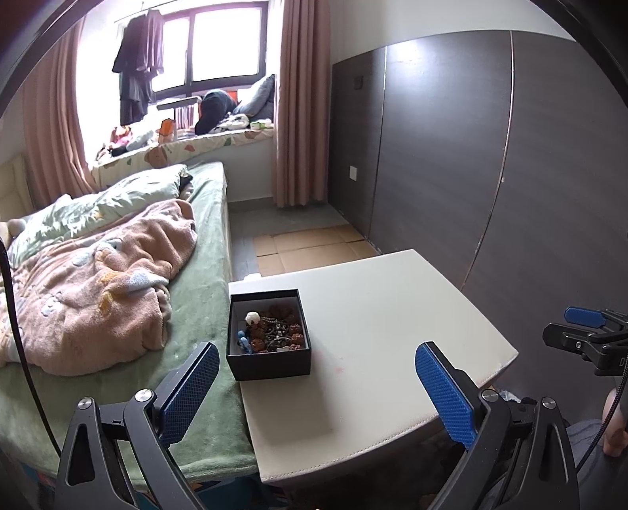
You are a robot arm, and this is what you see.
(1) I want to know how far the surface at (314, 247) is from the surface at (269, 321). In cm, please. Round it. Reply in plain English.
Solution: The distance from the surface at (314, 247) to the surface at (269, 321) is 111 centimetres.
(2) Pick the nearer of the surface at (314, 247) and the surface at (269, 321). Reply in plain English.
Solution: Out of the surface at (314, 247) and the surface at (269, 321), closest to the camera is the surface at (269, 321).
(3) How far is the surface at (110, 287) from where the picture was taken? In cm, please. Round it. Reply in plain English.
Solution: The estimated depth of the surface at (110, 287) from the camera is 29 centimetres.
(4) Let me know the depth of the surface at (345, 141). In cm, please. Round it. Reply in plain English.
Solution: From the viewpoint of this photo, the surface at (345, 141) is 156 centimetres away.
